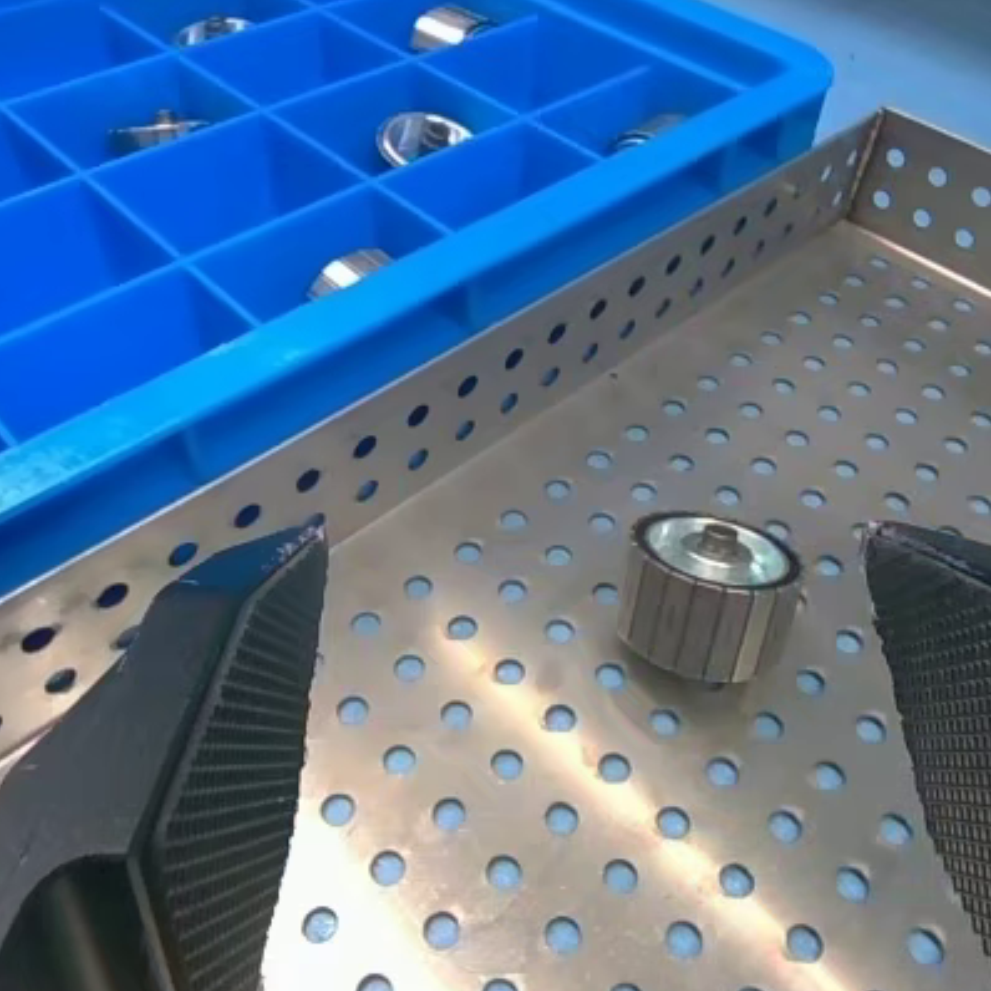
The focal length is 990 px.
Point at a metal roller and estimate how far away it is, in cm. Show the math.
Pixel: (710, 583)
Edges: (627, 584), (791, 612)
Apparent size = √((791 - 627)² + (612 - 584)²) = 166 px
True size ≈ 3.5 cm
Distance = focal length · true size / apparent size = 990 · 3.5 / 166 = 20.9 cm
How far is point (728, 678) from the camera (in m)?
0.209
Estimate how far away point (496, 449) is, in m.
0.268
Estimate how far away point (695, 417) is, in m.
0.285
